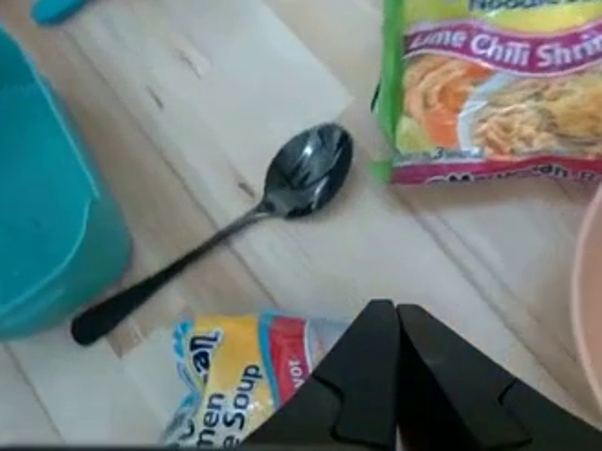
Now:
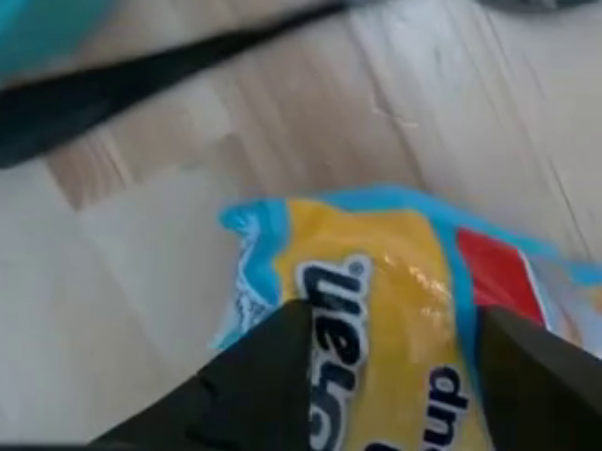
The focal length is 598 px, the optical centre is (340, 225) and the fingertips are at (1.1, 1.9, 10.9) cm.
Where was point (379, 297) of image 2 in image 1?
[225, 343]
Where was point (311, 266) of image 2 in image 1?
[195, 335]
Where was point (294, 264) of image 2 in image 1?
[189, 337]
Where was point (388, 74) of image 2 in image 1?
[250, 260]
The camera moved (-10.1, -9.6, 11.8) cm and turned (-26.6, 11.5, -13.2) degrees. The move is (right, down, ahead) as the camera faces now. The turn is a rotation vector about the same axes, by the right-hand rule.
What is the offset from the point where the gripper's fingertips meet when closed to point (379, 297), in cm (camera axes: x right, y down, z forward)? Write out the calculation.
Same point in image 1: (225, 343)
Lens distortion: small
Corrected for the turn = (225, 343) rotated by (26.6, -11.5, 13.2) degrees = (94, 12)
Disparity in x = 94 - 379 = -285 px
Pixels from centre = 94 - 340 = -246 px
Depth = (focal length * move right - pixels from centre * move ahead) / disparity = (598 * (-10.1) - (-246) * 11.8) / (-285) = (-6039.8 - (-2902.8)) / (-285) = -3137 / (-285) = 11.0 cm
Right of the camera = (x - centre x) * depth / focal length = (379 - 340) * 11.0 / 598 = 0.7 cm
Down from the camera = (y - centre y) * depth / focal length = (297 - 225) * 11.0 / 598 = 1.3 cm
Offset = (right, down, depth) - fingertips = (0.7, 1.3, 11.0) - (1.1, 1.9, 10.9) = (-0.4, -0.6, 0.1) cm
Is that point where the fingertips would close? yes
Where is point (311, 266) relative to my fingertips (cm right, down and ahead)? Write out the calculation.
Same point in image 1: (195, 335)
Lens distortion: small
Corrected for the turn = (195, 335) rotated by (26.6, -11.5, 13.2) degrees = (60, -6)
Disparity in y = -6 - 266 = -272 px
Pixels from centre = -6 - 225 = -231 px
Depth = (focal length * move down - pixels from centre * move ahead) / disparity = (598 * (-9.6) - (-231) * 11.8) / (-272) = (-5740.8 - (-2725.8)) / (-272) = -3015 / (-272) = 11.1 cm
Right of the camera = (x - centre x) * depth / focal length = (311 - 340) * 11.1 / 598 = -0.5 cm
Down from the camera = (y - centre y) * depth / focal length = (266 - 225) * 11.1 / 598 = 0.8 cm
Offset = (right, down, depth) - fingertips = (-0.5, 0.8, 11.1) - (1.1, 1.9, 10.9) = (-1.6, -1.1, 0.2) cm
Is that point where the fingertips would close? maybe
